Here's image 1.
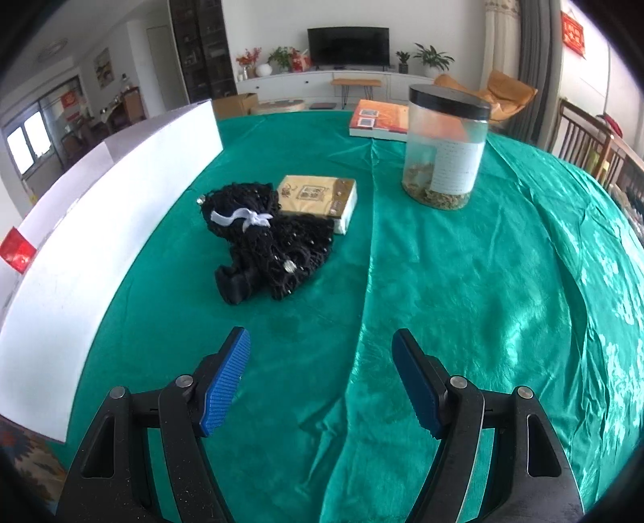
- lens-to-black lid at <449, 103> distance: 152 millimeters
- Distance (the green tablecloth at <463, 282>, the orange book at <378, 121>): 309 millimeters
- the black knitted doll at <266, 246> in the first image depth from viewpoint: 170 millimeters
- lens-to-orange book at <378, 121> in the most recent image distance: 351 millimeters
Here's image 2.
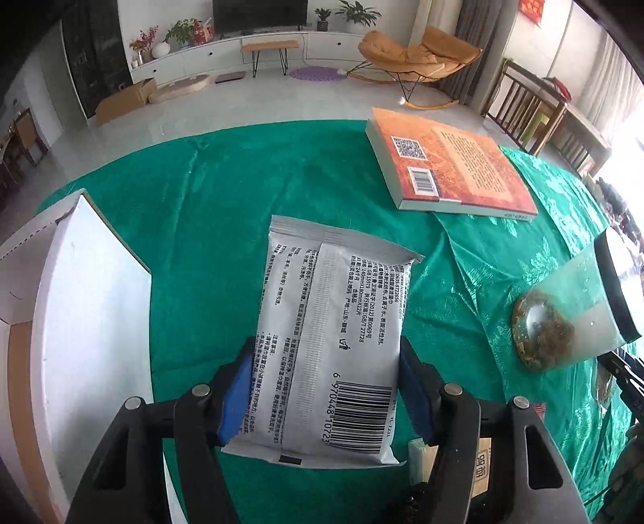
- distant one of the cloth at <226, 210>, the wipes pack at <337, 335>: the cloth
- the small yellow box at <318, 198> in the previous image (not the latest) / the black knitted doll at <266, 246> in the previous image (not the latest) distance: 72 millimeters
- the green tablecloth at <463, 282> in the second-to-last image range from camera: 172 millimeters
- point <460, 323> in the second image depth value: 169 millimeters
